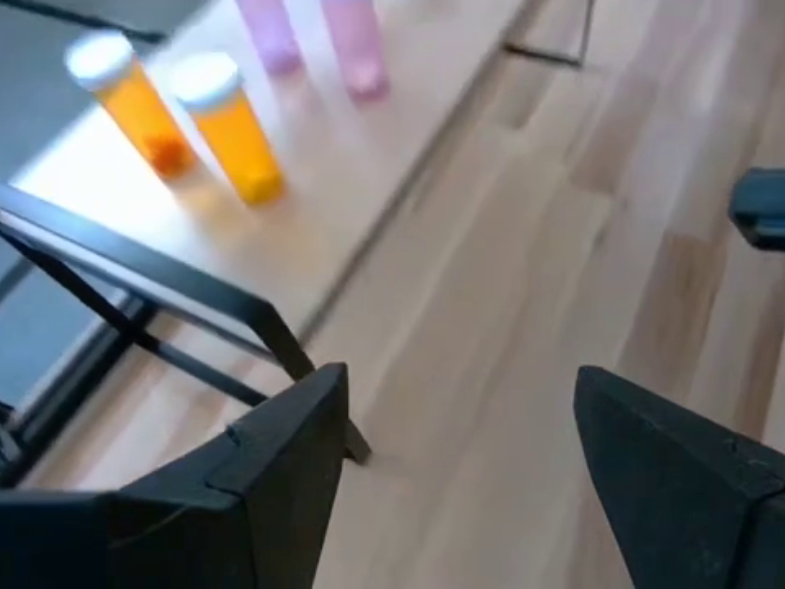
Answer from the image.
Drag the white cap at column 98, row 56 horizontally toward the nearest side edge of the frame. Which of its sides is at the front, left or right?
left
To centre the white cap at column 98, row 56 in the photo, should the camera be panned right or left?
left
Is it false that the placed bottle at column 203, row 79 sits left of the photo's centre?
no
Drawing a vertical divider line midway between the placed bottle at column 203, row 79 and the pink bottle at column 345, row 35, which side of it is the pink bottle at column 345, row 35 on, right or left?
right
